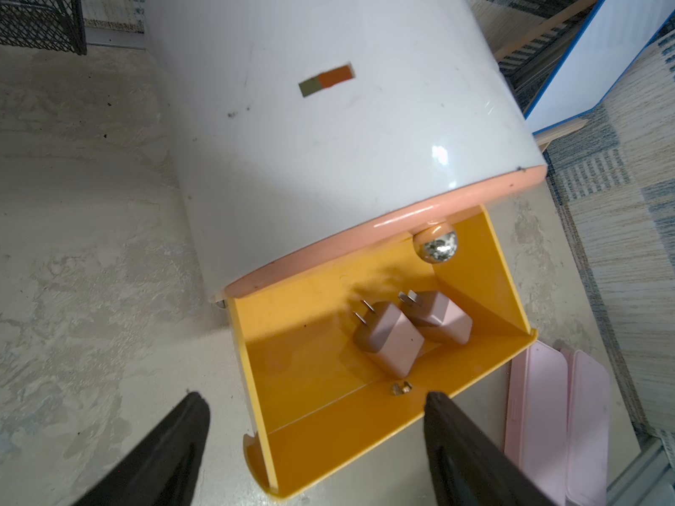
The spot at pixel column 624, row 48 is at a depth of 45.1 centimeters.
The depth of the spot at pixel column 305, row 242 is 11.2 centimeters.
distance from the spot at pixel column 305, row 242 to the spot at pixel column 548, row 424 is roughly 50.4 centimeters
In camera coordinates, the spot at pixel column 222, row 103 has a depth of 12.2 centimeters.
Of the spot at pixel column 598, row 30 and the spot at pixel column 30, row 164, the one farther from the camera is the spot at pixel column 598, row 30.
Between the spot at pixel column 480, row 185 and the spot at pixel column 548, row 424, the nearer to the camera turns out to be the spot at pixel column 480, row 185.
